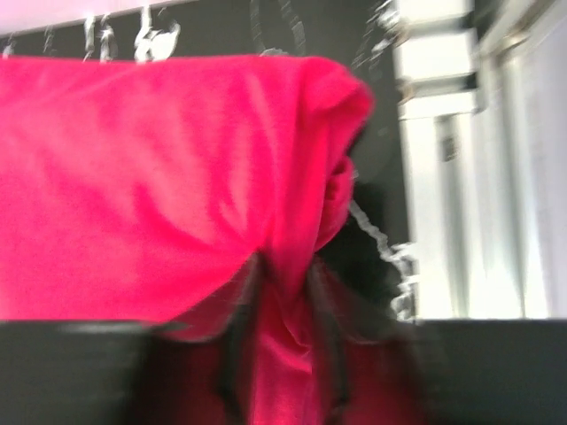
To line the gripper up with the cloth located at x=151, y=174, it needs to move 0.055 metres left.
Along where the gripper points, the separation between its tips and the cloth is 0.025 metres.
